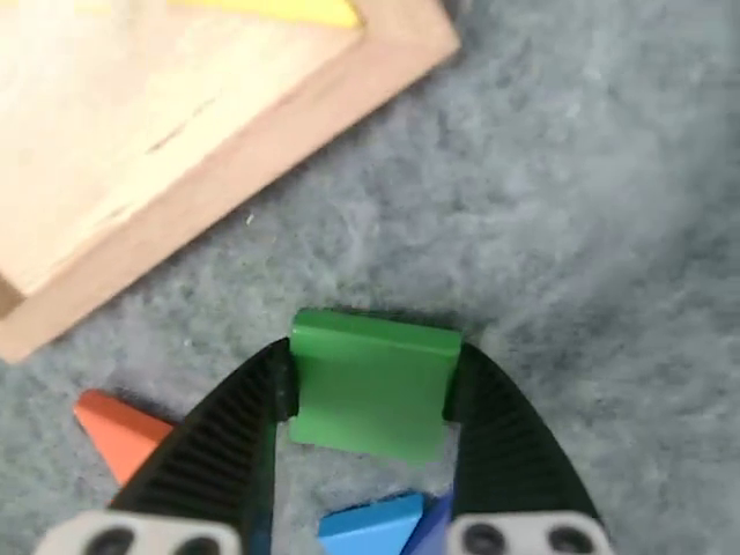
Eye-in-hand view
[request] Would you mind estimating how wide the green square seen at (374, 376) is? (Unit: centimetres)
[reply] Just about 3.3 centimetres.
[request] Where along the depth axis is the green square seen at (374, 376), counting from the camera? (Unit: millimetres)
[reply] 114 millimetres or so.
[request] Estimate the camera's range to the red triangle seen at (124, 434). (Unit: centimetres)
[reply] Depth: 13.2 centimetres.
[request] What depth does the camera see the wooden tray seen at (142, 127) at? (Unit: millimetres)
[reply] Maybe 99 millimetres.
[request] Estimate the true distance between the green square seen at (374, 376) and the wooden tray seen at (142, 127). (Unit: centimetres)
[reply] Just about 6.8 centimetres.
